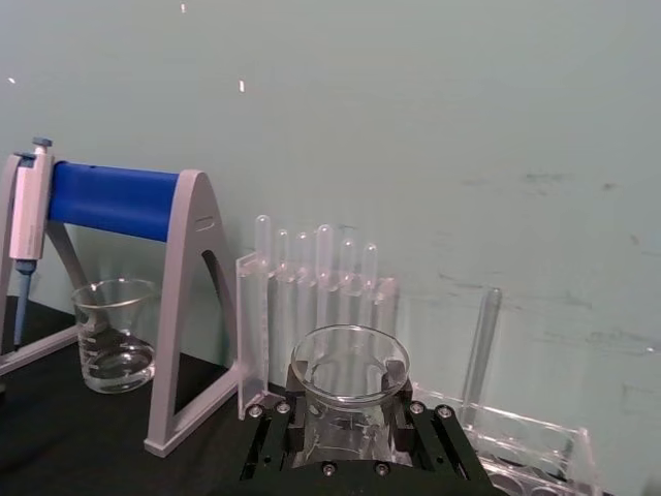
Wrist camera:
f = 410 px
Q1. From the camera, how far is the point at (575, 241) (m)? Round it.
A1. About 0.34 m.

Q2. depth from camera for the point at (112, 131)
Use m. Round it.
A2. About 0.54 m.

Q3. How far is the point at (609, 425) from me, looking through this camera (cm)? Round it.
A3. About 36 cm.

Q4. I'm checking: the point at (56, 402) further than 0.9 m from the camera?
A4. No.

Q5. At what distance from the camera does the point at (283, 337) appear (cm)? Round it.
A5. About 49 cm.

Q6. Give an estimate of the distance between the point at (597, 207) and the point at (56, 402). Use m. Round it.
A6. About 0.59 m.

